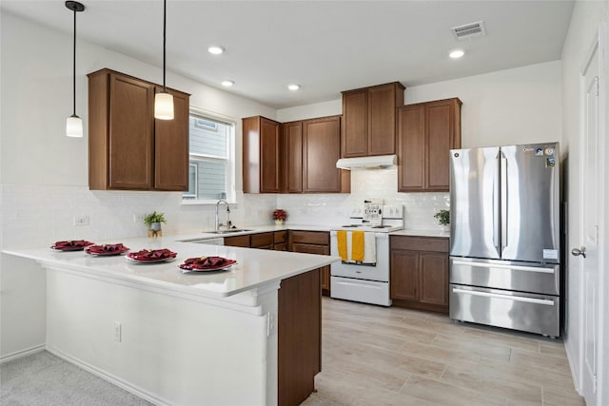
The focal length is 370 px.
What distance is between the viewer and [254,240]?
4.54m

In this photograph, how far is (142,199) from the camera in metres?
3.89

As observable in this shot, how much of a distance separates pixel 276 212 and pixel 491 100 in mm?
3334

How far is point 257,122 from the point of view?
518 centimetres

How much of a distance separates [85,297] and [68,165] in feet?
4.19

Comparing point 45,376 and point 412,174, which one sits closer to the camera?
point 45,376

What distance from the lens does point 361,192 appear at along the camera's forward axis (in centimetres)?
528

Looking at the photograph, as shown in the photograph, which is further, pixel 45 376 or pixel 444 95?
pixel 444 95

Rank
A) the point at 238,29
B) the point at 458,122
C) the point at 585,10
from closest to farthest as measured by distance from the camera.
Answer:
1. the point at 585,10
2. the point at 238,29
3. the point at 458,122

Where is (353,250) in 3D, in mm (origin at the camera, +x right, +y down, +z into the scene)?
(600, 582, 4488)

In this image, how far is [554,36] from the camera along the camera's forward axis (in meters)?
3.38

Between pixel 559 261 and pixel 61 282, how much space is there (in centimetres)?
424

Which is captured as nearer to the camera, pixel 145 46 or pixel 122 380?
pixel 122 380

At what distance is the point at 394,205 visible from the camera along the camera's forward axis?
4.97 meters

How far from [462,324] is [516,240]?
1.02 m

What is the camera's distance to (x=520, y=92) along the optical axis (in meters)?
4.16

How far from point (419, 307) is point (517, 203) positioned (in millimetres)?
1604

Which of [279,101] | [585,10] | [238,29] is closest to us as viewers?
[585,10]

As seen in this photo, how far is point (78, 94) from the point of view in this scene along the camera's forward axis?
11.0 feet

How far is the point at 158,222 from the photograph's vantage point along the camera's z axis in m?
3.87

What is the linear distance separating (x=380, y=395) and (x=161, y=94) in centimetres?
240

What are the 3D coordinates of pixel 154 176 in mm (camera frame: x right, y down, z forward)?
(-1491, -265, 3648)

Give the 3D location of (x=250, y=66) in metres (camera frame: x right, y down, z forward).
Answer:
(-0.60, -1.53, 4.09)
